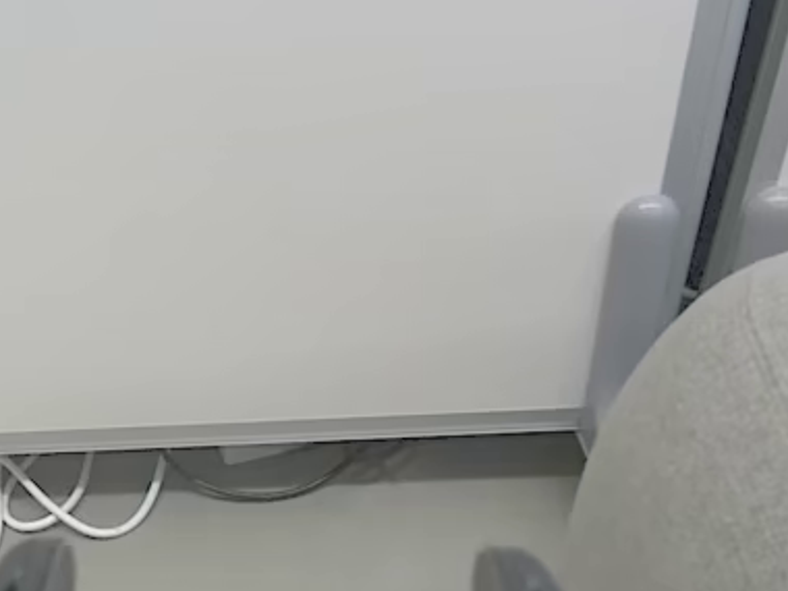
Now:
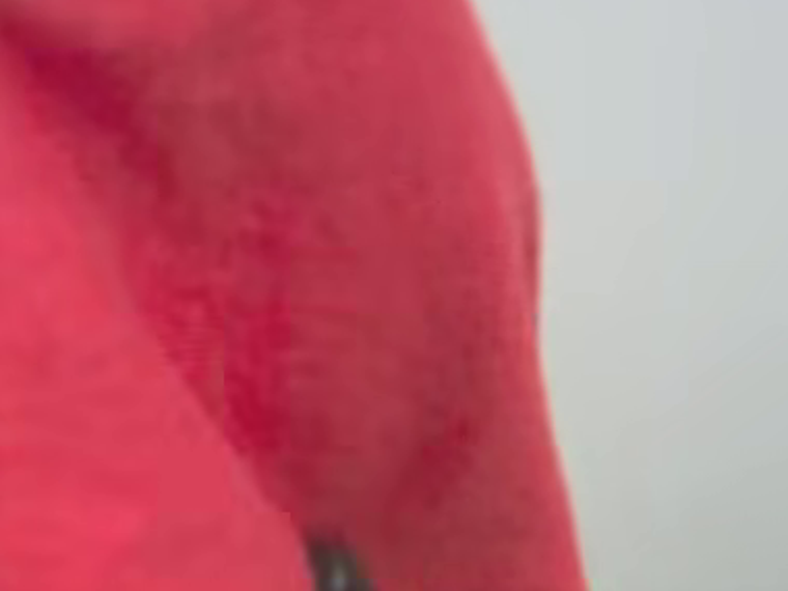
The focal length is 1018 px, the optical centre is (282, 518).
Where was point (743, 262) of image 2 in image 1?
[184, 12]
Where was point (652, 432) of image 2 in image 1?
[164, 210]
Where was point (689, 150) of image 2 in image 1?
out of view
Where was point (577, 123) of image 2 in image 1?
out of view
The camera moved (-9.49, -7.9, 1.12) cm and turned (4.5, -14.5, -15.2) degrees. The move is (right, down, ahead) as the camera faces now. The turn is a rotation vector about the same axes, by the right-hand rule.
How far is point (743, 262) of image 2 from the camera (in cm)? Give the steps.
Same point in image 1: (184, 12)
Lens distortion: small
Corrected for the turn = (184, 12) rotated by (-4.5, 14.5, 15.2) degrees = (564, 123)
Parallax in x = 564 − 743 = -179 px
Pixels from centre = 564 − 282 = 282 px
Depth = (focal length × move right − pixels from centre × move ahead) / parallax = (1018 × (-9.49) − 282 × 1.12) / (-179) = (-9660.82 − 315.84) / (-179) = -9976.66 / (-179) = 55.7 cm
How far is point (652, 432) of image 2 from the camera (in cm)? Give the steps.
Same point in image 1: (164, 210)
Lens distortion: small
Corrected for the turn = (164, 210) rotated by (-4.5, 14.5, 15.2) degrees = (494, 306)
Parallax in x = 494 − 652 = -158 px
Pixels from centre = 494 − 282 = 212 px
Depth = (focal length × move right − pixels from centre × move ahead) / parallax = (1018 × (-9.49) − 212 × 1.12) / (-158) = (-9660.82 − 237.44) / (-158) = -9898.26 / (-158) = 62.6 cm
